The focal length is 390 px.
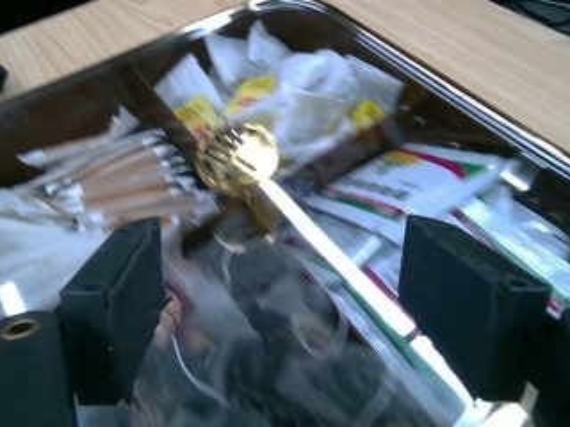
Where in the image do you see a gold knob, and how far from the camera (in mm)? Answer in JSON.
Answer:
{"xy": [237, 159], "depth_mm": 153}

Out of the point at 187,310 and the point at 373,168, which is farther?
the point at 373,168

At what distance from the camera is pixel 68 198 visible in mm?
187

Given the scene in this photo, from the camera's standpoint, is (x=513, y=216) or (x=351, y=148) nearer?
(x=513, y=216)

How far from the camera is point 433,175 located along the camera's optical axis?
0.194 metres

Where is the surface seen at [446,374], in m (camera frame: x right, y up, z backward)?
(0.056, -0.056, -0.140)

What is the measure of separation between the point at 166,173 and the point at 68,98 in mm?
81

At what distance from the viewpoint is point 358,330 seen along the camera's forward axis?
147 mm

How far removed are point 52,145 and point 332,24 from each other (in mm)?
191

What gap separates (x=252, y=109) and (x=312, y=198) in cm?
5.8

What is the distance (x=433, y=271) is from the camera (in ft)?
0.274

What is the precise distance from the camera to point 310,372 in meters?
0.134

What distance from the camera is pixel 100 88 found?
22.2cm

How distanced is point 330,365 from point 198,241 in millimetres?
73

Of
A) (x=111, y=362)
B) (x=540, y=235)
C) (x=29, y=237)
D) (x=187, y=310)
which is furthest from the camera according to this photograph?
(x=540, y=235)

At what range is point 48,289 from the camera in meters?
0.149

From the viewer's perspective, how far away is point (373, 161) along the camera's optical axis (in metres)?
0.228

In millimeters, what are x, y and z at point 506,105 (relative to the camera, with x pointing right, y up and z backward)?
(159, 78, -295)
